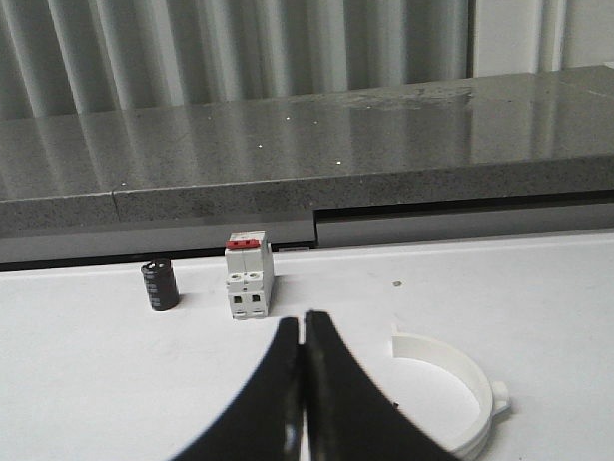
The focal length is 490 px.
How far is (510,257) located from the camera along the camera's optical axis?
53.6 centimetres

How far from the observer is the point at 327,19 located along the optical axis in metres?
0.98

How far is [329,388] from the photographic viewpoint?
82 millimetres

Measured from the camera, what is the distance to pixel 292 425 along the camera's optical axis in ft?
0.24

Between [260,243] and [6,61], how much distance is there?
3.043 ft

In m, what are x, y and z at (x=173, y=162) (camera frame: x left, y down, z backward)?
(0.180, -0.092, -0.656)

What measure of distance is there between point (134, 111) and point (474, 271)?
0.83m

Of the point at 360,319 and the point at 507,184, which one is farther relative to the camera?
the point at 507,184

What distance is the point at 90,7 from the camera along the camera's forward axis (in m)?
1.01

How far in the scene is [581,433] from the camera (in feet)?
1.07

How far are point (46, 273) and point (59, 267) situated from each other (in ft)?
0.06

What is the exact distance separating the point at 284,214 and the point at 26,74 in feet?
2.63

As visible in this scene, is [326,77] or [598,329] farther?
[326,77]

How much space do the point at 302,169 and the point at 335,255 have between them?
0.360ft

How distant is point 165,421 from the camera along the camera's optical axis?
1.213 feet

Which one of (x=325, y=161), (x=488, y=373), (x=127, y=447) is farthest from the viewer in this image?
(x=325, y=161)

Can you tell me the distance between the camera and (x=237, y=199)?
0.56 metres

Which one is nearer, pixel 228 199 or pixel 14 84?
pixel 228 199

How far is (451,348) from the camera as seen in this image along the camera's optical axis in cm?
38.1

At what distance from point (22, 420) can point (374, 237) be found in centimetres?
39.1

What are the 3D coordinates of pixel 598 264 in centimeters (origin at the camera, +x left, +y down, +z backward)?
(-29.5, 3.5, -50.8)

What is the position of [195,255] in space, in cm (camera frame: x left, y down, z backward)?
(13.9, 3.2, -61.0)

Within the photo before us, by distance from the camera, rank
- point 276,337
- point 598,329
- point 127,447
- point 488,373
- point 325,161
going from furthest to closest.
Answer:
point 325,161 > point 598,329 > point 488,373 > point 127,447 > point 276,337
